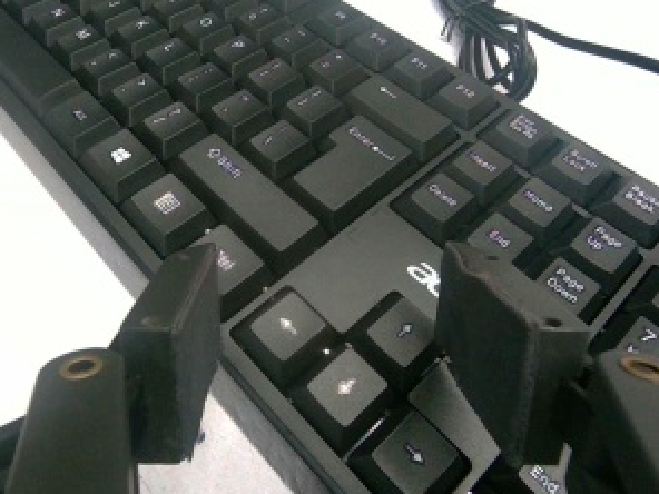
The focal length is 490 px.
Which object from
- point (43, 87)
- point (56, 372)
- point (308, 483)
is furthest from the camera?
point (43, 87)

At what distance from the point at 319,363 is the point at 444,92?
3.94 inches

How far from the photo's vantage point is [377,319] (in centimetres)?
11.5

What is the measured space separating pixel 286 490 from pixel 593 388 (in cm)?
7.2

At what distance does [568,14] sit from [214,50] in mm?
175

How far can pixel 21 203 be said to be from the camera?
0.481 ft

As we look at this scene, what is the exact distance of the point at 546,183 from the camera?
0.487 ft

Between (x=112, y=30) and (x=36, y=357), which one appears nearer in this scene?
(x=36, y=357)

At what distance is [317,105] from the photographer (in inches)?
5.98

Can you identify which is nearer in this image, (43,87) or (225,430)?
(225,430)

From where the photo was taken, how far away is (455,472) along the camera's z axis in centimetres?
10.0

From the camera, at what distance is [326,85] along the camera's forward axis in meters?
0.16

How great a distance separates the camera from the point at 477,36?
210 mm

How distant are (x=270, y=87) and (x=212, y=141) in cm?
2.9

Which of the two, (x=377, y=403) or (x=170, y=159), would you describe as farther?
(x=170, y=159)

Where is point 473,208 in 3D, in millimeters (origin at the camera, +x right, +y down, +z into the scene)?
(39, -11, 137)

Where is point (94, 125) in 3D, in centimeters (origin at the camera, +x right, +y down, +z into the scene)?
(-7.2, -3.7, 14.2)

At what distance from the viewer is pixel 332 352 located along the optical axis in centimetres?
11.3

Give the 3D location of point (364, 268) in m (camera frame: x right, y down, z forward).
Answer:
(0.009, 0.005, 0.126)

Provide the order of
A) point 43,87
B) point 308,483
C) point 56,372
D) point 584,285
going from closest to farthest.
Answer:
point 56,372 < point 308,483 < point 584,285 < point 43,87

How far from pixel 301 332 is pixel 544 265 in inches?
2.62

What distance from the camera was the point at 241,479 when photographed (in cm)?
10.9

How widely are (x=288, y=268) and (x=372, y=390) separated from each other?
0.125 feet
